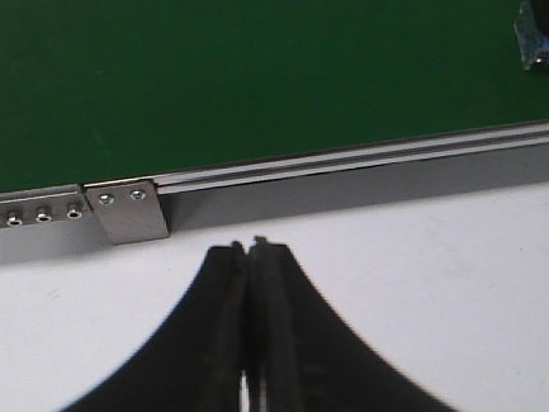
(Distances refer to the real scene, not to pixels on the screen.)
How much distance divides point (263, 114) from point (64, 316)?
0.155 metres

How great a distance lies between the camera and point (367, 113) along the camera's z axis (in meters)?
0.319

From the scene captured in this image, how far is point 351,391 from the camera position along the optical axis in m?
0.070

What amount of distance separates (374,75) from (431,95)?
31mm

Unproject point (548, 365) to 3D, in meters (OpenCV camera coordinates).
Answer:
(0.140, 0.081, 0.339)

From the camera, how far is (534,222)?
373 millimetres

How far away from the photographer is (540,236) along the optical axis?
37.0 cm

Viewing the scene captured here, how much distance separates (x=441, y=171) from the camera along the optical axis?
0.387 meters

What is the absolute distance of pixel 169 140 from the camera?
0.311m

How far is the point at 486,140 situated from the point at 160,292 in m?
0.193

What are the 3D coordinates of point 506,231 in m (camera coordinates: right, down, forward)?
(0.134, 0.014, 0.371)

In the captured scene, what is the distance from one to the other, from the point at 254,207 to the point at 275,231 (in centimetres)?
2.0

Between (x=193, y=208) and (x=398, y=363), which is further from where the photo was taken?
(x=193, y=208)

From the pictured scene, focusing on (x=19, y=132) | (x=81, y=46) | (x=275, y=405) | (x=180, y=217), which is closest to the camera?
(x=275, y=405)

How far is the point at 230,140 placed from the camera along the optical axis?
0.312 m

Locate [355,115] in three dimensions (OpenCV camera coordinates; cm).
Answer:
(4.2, -4.6, 31.8)

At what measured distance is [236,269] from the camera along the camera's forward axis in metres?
0.105

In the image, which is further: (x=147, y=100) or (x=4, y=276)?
(x=4, y=276)

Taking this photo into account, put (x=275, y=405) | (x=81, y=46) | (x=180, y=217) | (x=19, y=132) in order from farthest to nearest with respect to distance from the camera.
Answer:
(x=180, y=217) → (x=81, y=46) → (x=19, y=132) → (x=275, y=405)

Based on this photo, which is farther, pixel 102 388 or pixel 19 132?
pixel 19 132

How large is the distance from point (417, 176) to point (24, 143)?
228mm

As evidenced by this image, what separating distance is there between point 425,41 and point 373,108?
5.5 cm

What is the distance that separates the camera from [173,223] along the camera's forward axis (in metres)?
0.369
